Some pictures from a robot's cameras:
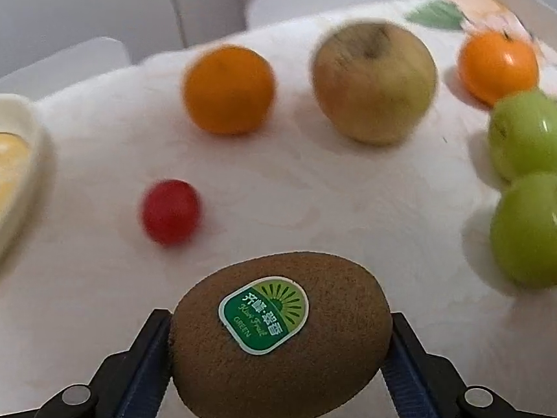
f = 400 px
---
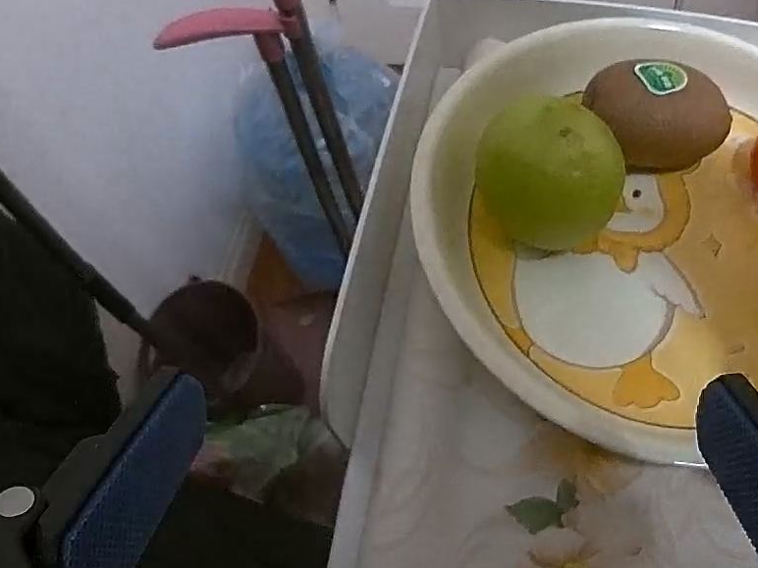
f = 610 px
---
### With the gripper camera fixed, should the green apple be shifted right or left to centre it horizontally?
left

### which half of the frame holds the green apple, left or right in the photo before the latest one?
right

